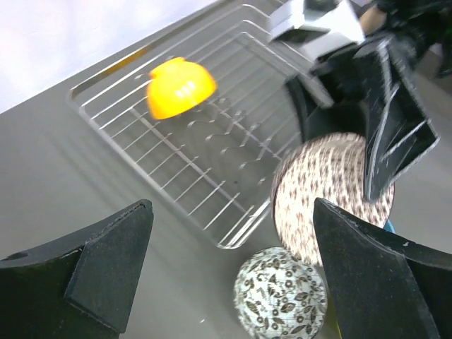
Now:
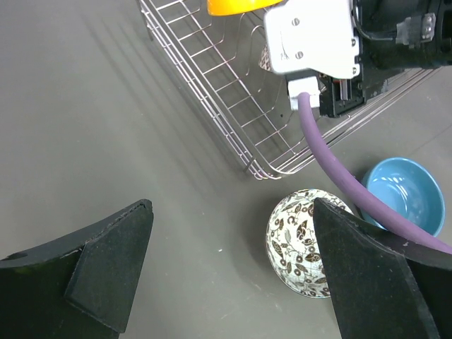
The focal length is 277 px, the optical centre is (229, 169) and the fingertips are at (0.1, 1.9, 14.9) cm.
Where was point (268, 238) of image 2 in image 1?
[238, 303]
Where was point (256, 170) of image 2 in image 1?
[219, 241]
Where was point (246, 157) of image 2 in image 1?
[208, 230]
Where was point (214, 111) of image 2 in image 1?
[174, 196]
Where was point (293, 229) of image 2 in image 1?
[264, 284]
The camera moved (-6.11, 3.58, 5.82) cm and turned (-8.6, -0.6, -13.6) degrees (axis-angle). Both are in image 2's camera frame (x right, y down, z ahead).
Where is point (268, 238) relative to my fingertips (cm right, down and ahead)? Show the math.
Same point in image 1: (238, 303)
Lens distortion: small
Without the rotation = (238, 303) rotated by (8.6, 0.6, 13.6) degrees = (215, 254)
Shift in x = 215 - 268 = -53 px
Pixels from centre = 215 - 229 = -14 px
Depth = (focal length * move right - pixels from centre * move ahead) / shift = (277 * (-6.11) - (-14) * 5.82) / (-53) = (-1692.47 - (-81.48)) / (-53) = -1610.99 / (-53) = 30.4 cm
Right of the camera = (x - centre x) * depth / focal length = (268 - 229) * 30.4 / 277 = 4.3 cm
Down from the camera = (y - centre y) * depth / focal length = (238 - 169) * 30.4 / 277 = 7.6 cm
From the fingertips = (right, down, depth) - fingertips = (4.3, 7.6, 30.4) - (0.1, 1.9, 14.9) = (4.2, 5.7, 15.5) cm
Between the fingers? no
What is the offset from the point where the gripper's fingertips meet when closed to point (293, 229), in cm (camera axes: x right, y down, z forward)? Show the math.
Same point in image 1: (264, 284)
Lens distortion: small
Without the rotation = (264, 284) rotated by (8.6, 0.6, 13.6) degrees = (243, 243)
Shift in x = 243 - 293 = -50 px
Pixels from centre = 243 - 229 = 14 px
Depth = (focal length * move right - pixels from centre * move ahead) / shift = (277 * (-6.11) - 14 * 5.82) / (-50) = (-1692.47 - 81.48) / (-50) = -1773.95 / (-50) = 35.5 cm
Right of the camera = (x - centre x) * depth / focal length = (293 - 229) * 35.5 / 277 = 8.2 cm
Down from the camera = (y - centre y) * depth / focal length = (229 - 169) * 35.5 / 277 = 7.7 cm
From the fingertips = (right, down, depth) - fingertips = (8.2, 7.7, 35.5) - (0.1, 1.9, 14.9) = (8.1, 5.8, 20.6) cm
Between the fingers? no
